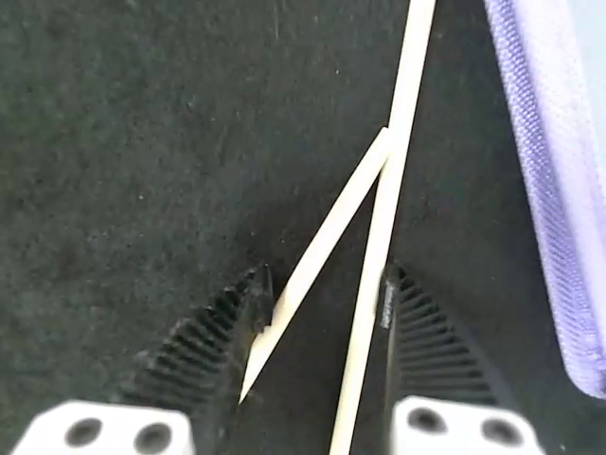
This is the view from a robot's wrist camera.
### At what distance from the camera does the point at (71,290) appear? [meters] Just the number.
0.121

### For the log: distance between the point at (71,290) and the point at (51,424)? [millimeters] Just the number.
53

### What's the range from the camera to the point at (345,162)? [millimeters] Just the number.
121

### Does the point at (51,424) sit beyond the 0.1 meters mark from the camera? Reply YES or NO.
NO.

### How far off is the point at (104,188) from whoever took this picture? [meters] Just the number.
0.114

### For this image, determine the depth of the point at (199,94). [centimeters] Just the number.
11.2

